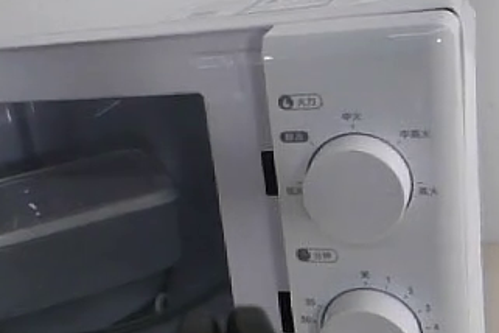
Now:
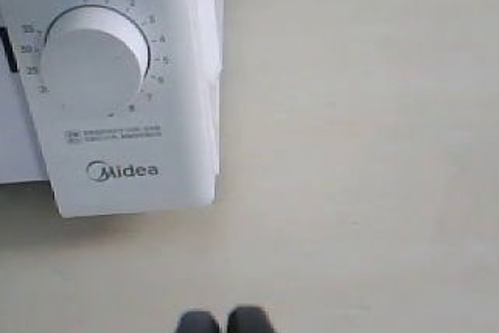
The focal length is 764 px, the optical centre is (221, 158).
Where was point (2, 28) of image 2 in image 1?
[283, 293]
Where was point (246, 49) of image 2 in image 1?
out of view
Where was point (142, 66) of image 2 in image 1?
out of view
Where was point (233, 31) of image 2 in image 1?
[488, 300]
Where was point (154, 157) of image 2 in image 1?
out of view
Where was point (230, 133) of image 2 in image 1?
out of view
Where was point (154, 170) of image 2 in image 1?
out of view
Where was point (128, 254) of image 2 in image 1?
out of view
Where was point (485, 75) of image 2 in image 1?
out of view
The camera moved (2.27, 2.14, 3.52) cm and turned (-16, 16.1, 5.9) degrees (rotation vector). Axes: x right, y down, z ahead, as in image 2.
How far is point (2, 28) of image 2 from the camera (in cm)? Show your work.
Same point in image 1: (283, 293)
Lens distortion: small
Without the rotation = (283, 293) rotated by (16, -16.1, -5.9) degrees = (68, 82)
Parallax in x = 68 − 2 = 66 px
Pixels from centre = 68 − 221 = -153 px
Depth = (focal length × move right − pixels from centre × move ahead) ÷ parallax = (764 × 2.27 − (-153) × 3.52) ÷ 66 = (1734.28 − (-538.56)) ÷ 66 = 2272.84 ÷ 66 = 34.4 cm
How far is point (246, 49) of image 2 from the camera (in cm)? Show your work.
Same point in image 1: out of view, so can't triangulate
Depth ≈ 55.4 cm
